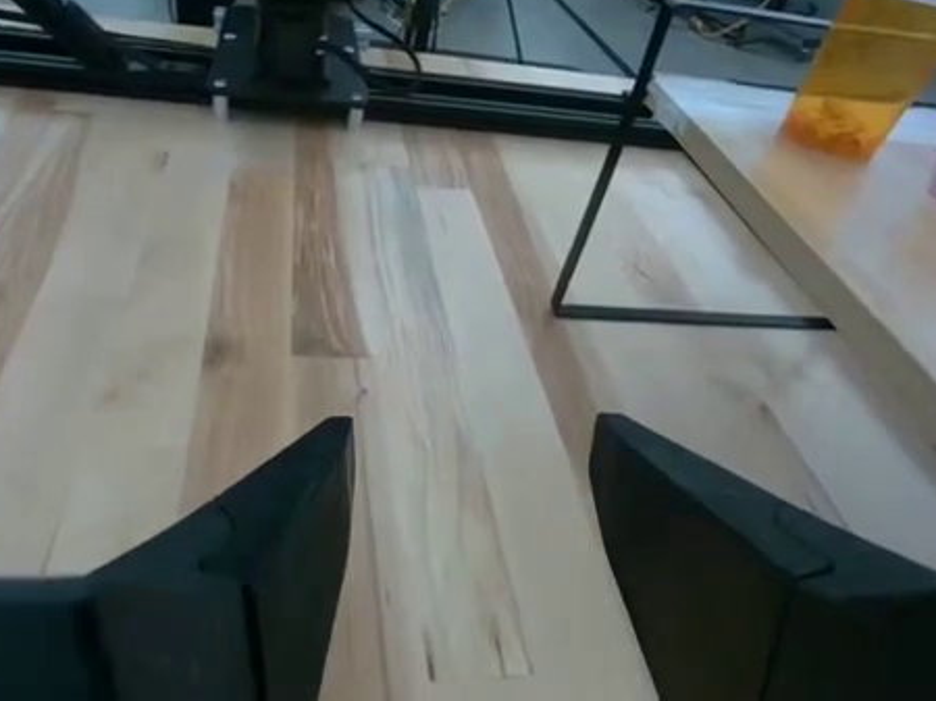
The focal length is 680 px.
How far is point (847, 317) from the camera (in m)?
0.194
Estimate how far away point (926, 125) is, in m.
0.320
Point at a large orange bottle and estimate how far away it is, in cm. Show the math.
Position in the image: (872, 46)
Edge pixels: (828, 32), (930, 80)
Size in pixels = sqrt((930 - 828)**2 + (80 - 32)**2) = 113 px
True size ~ 4.1 cm
Depth = focal length * true size / size in pixels = 680 * 4.1 / 113 = 24.7 cm
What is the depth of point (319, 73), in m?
0.547
